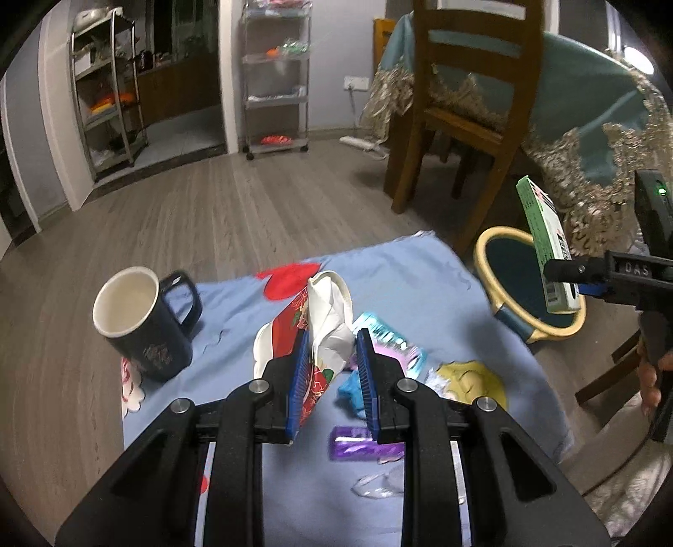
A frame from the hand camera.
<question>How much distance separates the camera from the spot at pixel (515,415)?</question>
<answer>8.9 inches</answer>
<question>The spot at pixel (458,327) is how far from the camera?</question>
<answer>12.4 inches</answer>
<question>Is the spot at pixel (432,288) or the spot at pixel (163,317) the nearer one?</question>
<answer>The spot at pixel (163,317)</answer>
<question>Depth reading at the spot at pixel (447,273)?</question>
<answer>14.8 inches</answer>
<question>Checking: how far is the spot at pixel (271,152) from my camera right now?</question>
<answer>51.6 inches</answer>
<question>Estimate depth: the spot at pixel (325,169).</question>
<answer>45.8 inches</answer>
